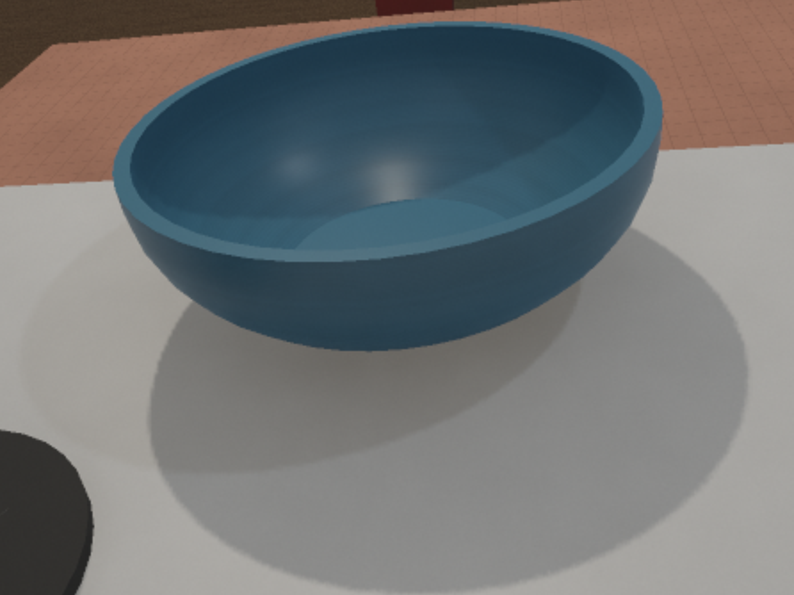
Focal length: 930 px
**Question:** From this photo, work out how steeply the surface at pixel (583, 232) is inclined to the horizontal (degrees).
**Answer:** 82°

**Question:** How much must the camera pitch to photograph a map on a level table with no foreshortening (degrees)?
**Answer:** 55°

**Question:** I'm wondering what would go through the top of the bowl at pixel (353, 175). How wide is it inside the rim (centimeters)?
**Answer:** 13 centimetres

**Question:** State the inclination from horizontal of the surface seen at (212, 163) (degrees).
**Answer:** 61°

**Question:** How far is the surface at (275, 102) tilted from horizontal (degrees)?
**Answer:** 73°

